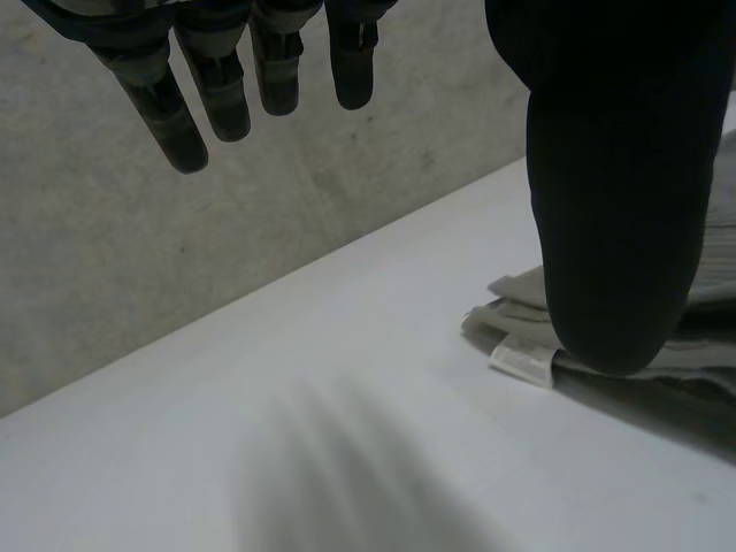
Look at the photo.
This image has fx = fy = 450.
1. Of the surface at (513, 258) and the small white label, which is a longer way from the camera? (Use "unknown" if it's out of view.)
The surface at (513, 258).
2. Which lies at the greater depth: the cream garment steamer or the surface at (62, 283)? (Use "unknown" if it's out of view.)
unknown
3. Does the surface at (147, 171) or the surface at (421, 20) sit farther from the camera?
The surface at (421, 20).
